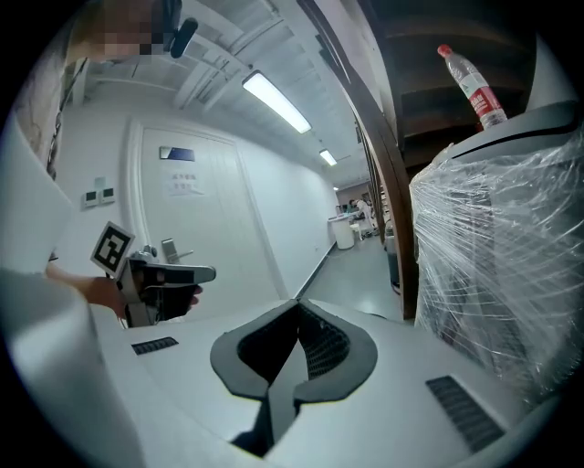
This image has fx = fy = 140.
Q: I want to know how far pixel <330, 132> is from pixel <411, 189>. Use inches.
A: Approximately 107.0 in
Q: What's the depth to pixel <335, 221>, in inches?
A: Approximately 119.6 in
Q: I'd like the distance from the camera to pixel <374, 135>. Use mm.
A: Approximately 684 mm
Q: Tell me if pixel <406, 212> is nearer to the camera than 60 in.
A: Yes
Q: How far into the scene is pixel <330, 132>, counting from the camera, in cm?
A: Approximately 238.3 cm
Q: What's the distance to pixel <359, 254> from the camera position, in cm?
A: Approximately 243.4 cm
